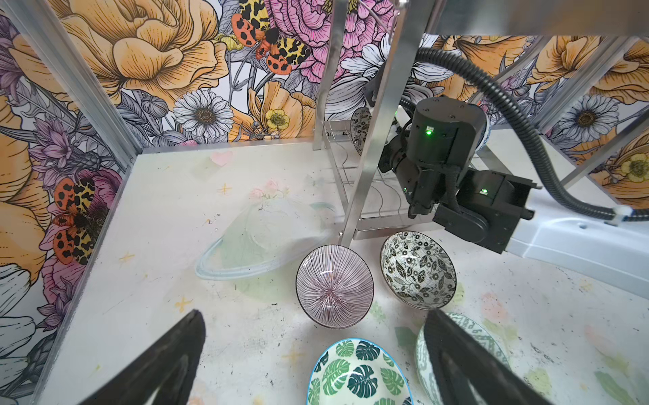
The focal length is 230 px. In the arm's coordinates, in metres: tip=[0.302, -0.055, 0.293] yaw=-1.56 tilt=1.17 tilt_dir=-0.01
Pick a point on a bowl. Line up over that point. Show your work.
Bowl: at (417, 269)
Where the gripper would land: (303, 378)
Error right in the image ≈ 0.197 m
Error up in the image ≈ 0.141 m
Image right, in the arm's axes = (cos(yaw), sin(yaw)) = (cos(-1.56), sin(-1.56)) = (0.011, -1.000)
Image up, in the arm's axes = (-sin(yaw), cos(yaw)) = (1.000, 0.011)
Move = error right * image right + error up * image up = 0.197 * (0.011, -1.000) + 0.141 * (1.000, 0.011) = (0.143, -0.195) m
Target = tip + move = (0.302, -0.055) + (0.143, -0.195) = (0.445, -0.250) m
Distance to move = sqrt(0.143^2 + (-0.195)^2) = 0.242 m
Lined up already (within 0.02 m)? 0.242 >= 0.02, so no
